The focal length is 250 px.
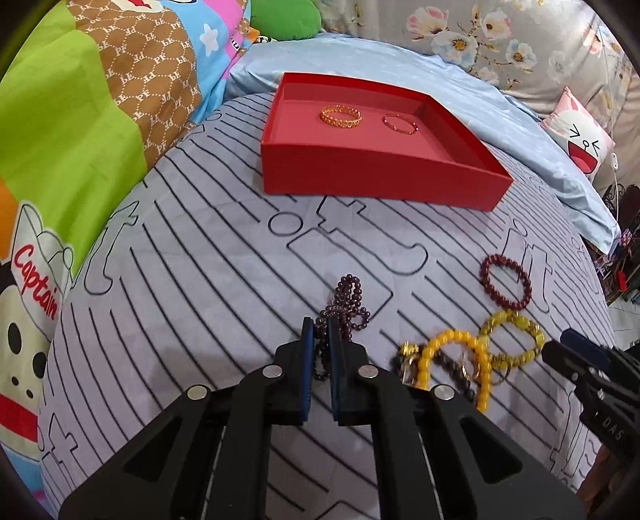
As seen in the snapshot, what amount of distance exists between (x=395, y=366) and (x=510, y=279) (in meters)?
0.144

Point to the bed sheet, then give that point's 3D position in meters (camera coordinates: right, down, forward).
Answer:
[200, 280], at (-0.078, 0.013, 0.147)

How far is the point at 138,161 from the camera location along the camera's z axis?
0.192m

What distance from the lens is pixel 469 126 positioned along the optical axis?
0.338 meters

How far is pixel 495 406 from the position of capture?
11.5 cm

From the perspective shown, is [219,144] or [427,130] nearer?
[219,144]

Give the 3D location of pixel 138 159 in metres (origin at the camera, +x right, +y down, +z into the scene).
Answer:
(-0.191, -0.106, 0.192)

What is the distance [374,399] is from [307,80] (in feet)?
1.290

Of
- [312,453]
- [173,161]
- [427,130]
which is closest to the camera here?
[312,453]

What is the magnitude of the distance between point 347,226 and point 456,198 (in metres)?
0.118

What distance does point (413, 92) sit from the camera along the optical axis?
0.312 meters

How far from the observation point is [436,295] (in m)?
0.160

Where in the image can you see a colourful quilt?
[80,140]

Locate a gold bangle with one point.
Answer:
(340, 116)

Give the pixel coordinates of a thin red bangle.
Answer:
(400, 122)

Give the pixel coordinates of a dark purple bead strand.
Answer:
(345, 306)

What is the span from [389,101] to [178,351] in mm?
425

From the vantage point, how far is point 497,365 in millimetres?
130

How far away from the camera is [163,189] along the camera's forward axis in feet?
0.620

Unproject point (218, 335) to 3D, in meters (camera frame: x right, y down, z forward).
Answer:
(-0.059, 0.044, 0.130)

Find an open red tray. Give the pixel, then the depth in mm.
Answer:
[381,176], 185 mm

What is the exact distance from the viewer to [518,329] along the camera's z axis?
0.490ft
